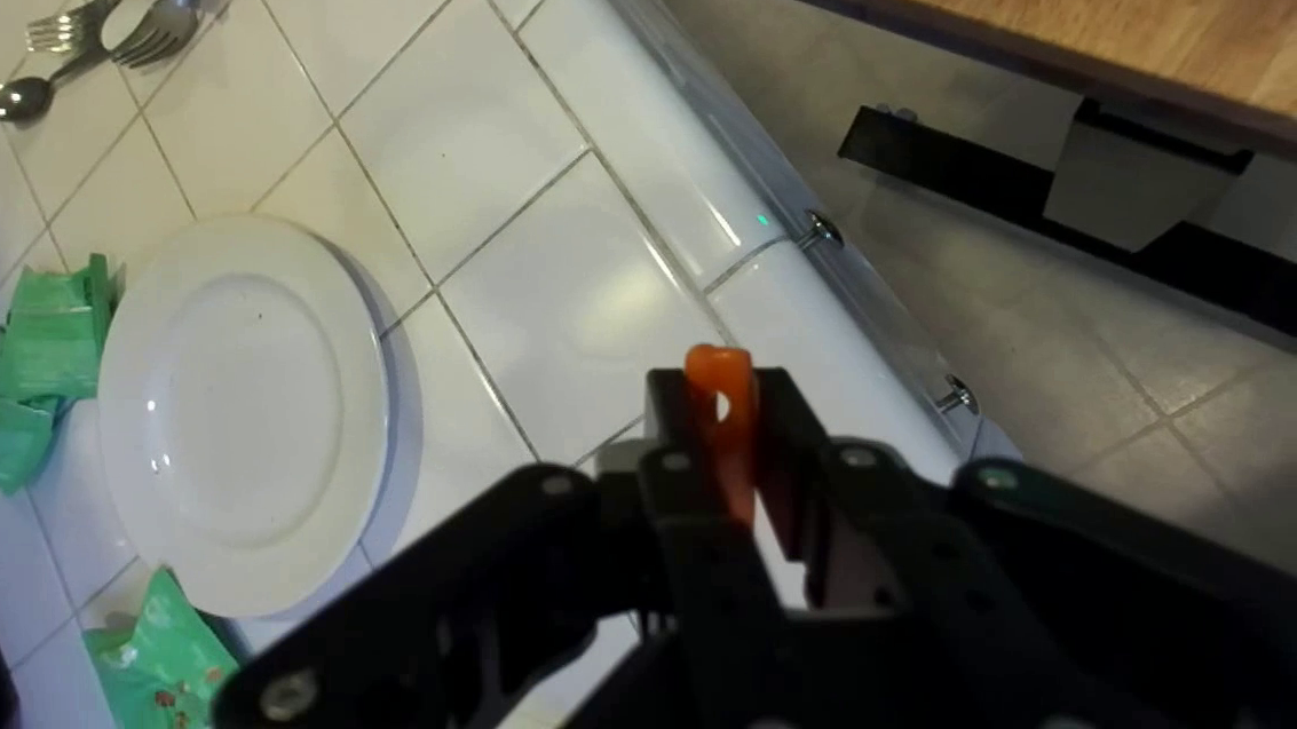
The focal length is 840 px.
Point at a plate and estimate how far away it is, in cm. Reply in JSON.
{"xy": [240, 387], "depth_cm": 45.2}
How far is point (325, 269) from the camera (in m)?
0.42
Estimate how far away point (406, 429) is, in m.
0.42
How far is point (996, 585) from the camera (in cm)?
9.2
